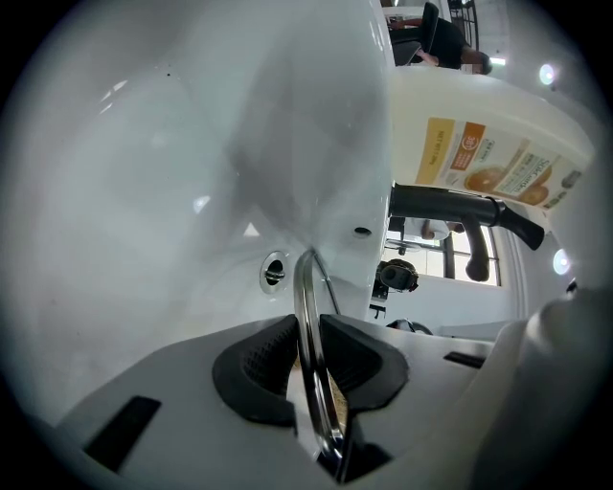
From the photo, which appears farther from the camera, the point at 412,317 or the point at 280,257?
the point at 412,317

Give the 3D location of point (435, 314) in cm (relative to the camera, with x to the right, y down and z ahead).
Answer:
(279.0, 155.2, 241.3)

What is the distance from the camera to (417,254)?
10.935ft

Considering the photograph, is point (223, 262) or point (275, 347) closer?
point (275, 347)

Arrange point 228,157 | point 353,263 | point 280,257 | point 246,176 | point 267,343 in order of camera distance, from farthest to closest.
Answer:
1. point 353,263
2. point 280,257
3. point 246,176
4. point 228,157
5. point 267,343

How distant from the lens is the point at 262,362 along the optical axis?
65mm

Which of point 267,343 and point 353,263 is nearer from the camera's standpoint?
point 267,343

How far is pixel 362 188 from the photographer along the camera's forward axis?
117 mm

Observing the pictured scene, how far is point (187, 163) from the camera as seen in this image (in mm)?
70

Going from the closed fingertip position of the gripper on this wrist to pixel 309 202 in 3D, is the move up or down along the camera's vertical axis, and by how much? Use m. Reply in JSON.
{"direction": "up", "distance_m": 0.096}

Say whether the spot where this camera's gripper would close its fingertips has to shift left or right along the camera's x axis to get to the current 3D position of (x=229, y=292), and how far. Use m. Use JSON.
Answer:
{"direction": "left", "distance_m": 0.084}

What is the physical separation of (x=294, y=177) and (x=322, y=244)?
117 millimetres

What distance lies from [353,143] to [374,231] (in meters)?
0.107

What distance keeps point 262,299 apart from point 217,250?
89 mm

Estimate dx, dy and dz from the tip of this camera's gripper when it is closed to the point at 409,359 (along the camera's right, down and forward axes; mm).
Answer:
(36, -3, -64)

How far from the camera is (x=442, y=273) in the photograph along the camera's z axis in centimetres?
288.8

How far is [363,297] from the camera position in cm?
35.7

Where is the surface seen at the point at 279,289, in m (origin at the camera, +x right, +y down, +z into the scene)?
(-0.042, 0.064, 0.198)

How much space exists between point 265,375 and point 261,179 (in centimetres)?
14.7

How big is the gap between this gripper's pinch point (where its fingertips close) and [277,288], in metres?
0.099

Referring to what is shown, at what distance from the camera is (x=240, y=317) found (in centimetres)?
13.9

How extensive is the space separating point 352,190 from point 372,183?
0.018 metres

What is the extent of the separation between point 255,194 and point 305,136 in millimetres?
70

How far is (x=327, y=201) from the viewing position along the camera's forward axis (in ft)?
0.457

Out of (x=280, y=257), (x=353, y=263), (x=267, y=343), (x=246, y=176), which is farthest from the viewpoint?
(x=353, y=263)

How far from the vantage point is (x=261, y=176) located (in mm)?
119

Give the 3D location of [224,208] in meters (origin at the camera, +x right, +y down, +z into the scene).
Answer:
(-0.069, -0.030, 0.108)
